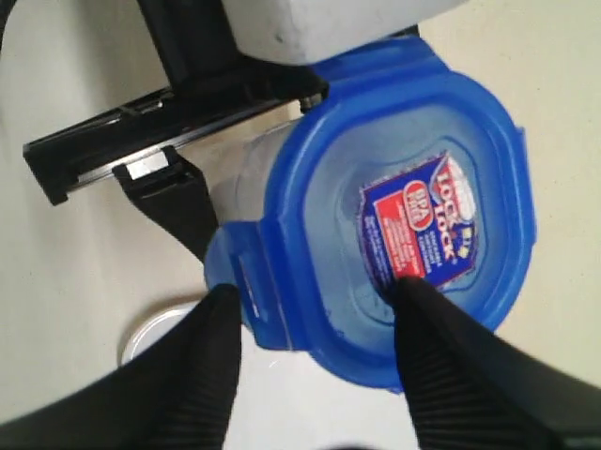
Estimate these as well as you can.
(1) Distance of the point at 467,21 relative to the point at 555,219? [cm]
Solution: 19.5 cm.
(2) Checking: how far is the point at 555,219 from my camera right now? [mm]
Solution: 421 mm.
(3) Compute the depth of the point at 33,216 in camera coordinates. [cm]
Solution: 24.1 cm.
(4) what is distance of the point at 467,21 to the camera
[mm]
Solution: 358 mm.
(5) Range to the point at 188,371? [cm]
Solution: 7.4 cm.
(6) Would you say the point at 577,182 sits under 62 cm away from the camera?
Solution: Yes.
